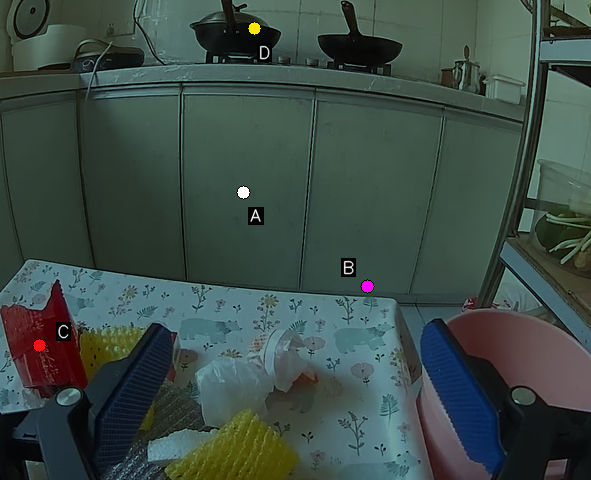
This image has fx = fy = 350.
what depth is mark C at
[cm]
18.6 cm
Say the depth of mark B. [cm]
120.0 cm
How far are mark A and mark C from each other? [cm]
89.6 cm
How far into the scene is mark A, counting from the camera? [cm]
105.4 cm
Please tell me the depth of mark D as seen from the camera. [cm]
100.5 cm
